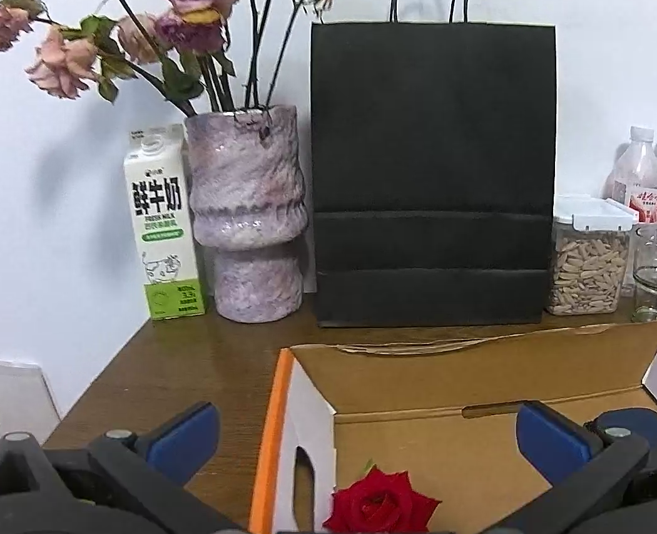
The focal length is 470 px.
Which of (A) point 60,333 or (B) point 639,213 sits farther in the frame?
(A) point 60,333

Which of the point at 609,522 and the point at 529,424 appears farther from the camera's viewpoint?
the point at 529,424

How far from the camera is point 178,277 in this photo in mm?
548

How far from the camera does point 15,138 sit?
615 millimetres

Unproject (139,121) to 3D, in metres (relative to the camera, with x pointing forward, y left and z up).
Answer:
(0.586, 0.262, 0.201)

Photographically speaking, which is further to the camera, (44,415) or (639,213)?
(44,415)

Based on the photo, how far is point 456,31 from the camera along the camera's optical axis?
412 mm

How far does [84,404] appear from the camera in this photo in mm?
394

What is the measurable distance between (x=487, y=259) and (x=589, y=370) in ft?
0.57

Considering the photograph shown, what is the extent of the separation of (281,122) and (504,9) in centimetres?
30.9

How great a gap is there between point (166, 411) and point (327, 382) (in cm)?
15.6

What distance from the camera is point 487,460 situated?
0.30 meters

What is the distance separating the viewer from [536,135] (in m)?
0.42

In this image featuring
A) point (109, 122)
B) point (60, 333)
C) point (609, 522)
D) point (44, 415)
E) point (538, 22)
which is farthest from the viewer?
point (44, 415)

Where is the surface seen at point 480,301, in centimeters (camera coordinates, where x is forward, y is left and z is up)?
(48.9, -16.5, -3.7)

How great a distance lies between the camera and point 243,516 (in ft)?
0.89

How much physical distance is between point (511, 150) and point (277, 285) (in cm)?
29.4

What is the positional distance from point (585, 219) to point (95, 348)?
0.76 meters

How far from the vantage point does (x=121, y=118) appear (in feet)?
1.93

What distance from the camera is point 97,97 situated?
58.1 centimetres

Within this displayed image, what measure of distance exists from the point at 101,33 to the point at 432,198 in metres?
0.40

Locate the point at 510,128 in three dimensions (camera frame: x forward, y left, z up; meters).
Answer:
(0.430, -0.180, 0.141)

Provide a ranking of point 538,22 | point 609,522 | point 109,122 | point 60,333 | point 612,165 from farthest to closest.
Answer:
1. point 60,333
2. point 109,122
3. point 612,165
4. point 538,22
5. point 609,522
